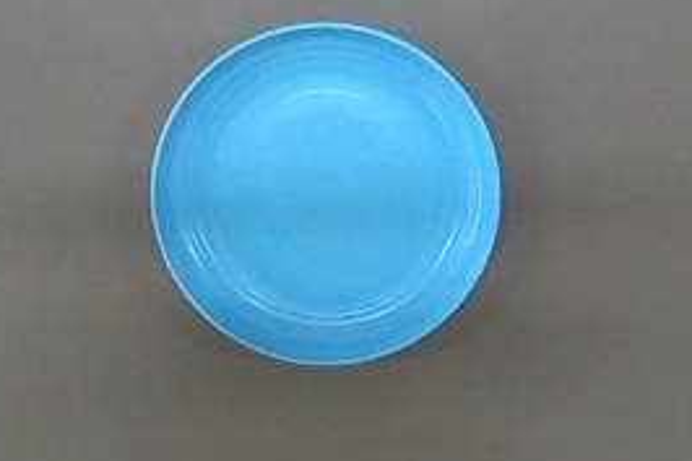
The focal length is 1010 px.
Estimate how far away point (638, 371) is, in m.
0.608
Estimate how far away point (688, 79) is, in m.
0.581
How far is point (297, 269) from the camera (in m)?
0.593
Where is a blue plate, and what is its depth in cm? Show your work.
Location: (323, 162)
Edges: (152, 194), (500, 194)
Size in pixels = 500 - 152 = 348 px
True size ≈ 19.7 cm
Depth = focal length · true size / size in pixels = 1010 · 19.7 / 348 = 57.2 cm
